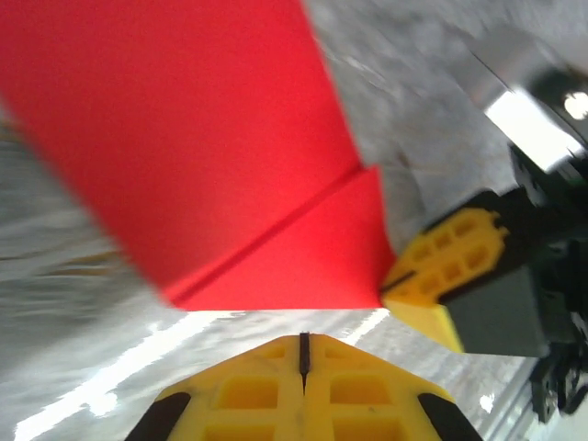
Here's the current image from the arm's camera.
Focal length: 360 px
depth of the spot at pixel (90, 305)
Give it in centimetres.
about 10.2 centimetres
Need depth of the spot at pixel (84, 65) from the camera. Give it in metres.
about 0.094 metres
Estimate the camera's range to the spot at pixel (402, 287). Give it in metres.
about 0.169 metres
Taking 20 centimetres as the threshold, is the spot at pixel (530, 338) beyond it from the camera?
no
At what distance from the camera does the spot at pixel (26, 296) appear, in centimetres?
about 9.3 centimetres
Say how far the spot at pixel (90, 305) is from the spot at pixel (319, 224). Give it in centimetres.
about 8.6 centimetres
